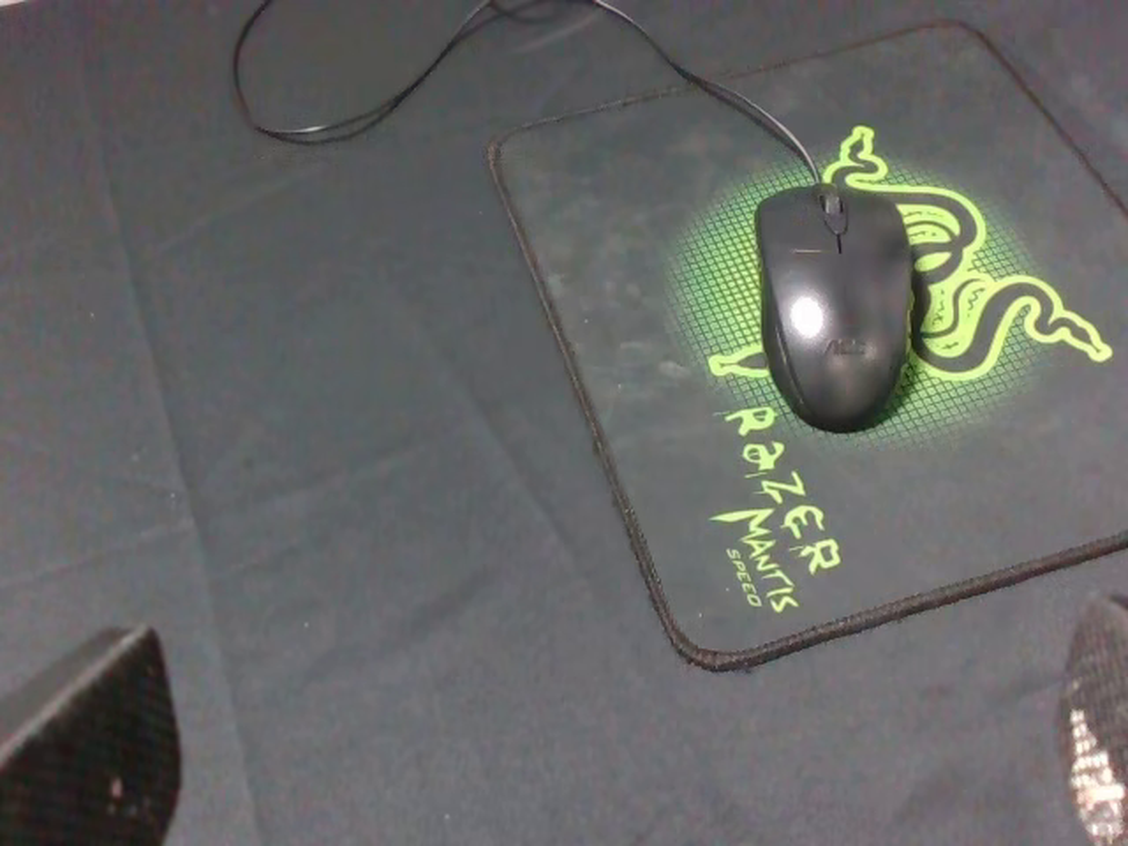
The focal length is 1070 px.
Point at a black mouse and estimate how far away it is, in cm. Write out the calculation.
Position in the image: (836, 259)
Endpoints: (762, 312), (910, 304)
Span in pixels = sqrt((910 - 762)^2 + (312 - 304)^2) = 148 px
True span: about 5.3 cm
Depth = focal length * true span / span in pixels = 1070 * 5.3 / 148 = 38.3 cm
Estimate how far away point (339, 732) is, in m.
0.35
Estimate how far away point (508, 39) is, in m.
0.53
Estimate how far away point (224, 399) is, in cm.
42.9
